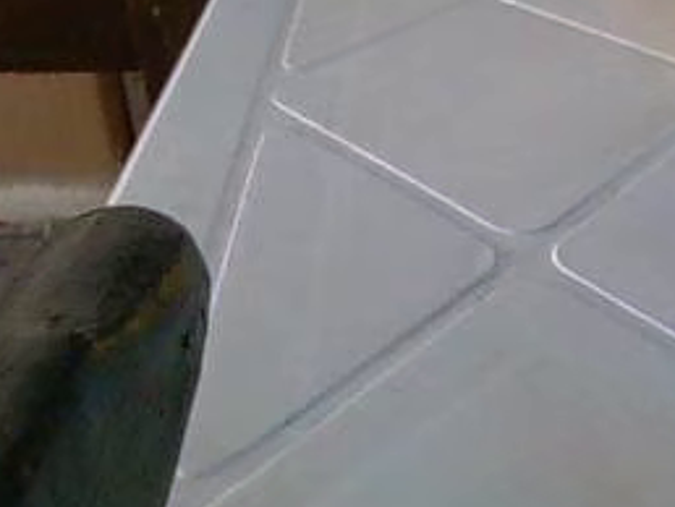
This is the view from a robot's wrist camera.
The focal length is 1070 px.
Operator: please estimate depth for the spot at (623, 390)
Use millimeters.
Robot: 190mm
Operator: What distance is the spot at (561, 401) from the camera at (millimeters)?
Robot: 189mm
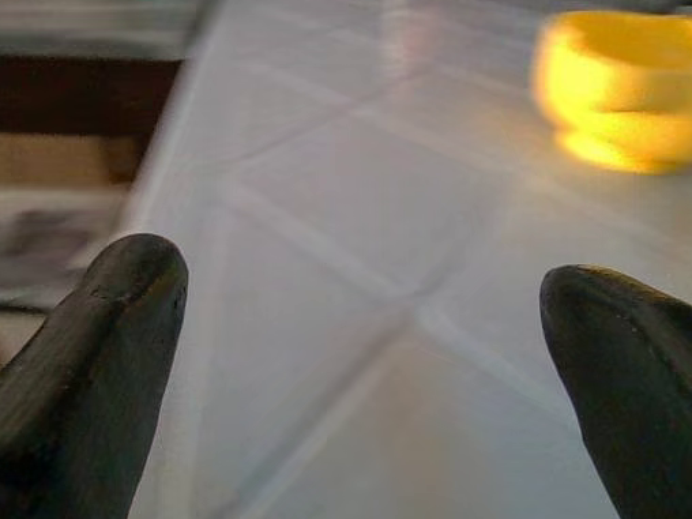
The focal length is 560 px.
Operator: please estimate depth for the spot at (70, 218)
Use millimeters.
Robot: 916mm
Operator: What distance is the spot at (444, 348) from the camera at (millimeters)?
Robot: 164mm
